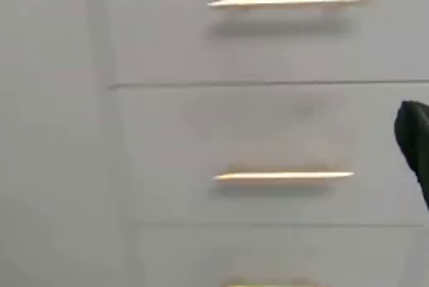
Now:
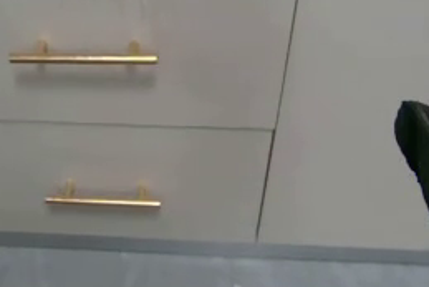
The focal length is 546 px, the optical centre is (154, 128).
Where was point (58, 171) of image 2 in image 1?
[235, 265]
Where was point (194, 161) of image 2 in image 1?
[356, 253]
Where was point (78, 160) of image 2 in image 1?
[255, 255]
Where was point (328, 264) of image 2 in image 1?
out of view
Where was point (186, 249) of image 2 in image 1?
out of view
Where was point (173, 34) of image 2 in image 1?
[355, 154]
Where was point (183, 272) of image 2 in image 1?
out of view
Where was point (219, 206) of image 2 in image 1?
out of view
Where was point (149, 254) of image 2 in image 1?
out of view
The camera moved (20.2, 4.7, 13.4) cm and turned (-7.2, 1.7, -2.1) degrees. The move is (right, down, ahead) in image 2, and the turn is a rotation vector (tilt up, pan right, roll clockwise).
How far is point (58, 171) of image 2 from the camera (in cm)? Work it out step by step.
Match in image 1: (235, 265)
Lens distortion: small
With the camera's turn undone = (235, 265) rotated by (7.2, -1.7, 2.1) degrees = (213, 196)
Disparity in x = 213 - 58 = 155 px
Pixels from centre = 213 - 154 = 59 px
Depth = (focal length * move right - pixels from centre * move ahead) / disparity = (546 * 20.2 - 59 * 13.4) / 155 = (11029.2 - 790.6) / 155 = 10238.6 / 155 = 66.1 cm
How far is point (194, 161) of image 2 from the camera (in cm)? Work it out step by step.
Match in image 1: (356, 253)
Lens distortion: small
With the camera's turn undone = (356, 253) rotated by (7.2, -1.7, 2.1) degrees = (330, 188)
Disparity in x = 330 - 194 = 136 px
Pixels from centre = 330 - 154 = 176 px
Depth = (focal length * move right - pixels from centre * move ahead) / disparity = (546 * 20.2 - 176 * 13.4) / 136 = (11029.2 - 2358.4) / 136 = 8670.8 / 136 = 63.8 cm
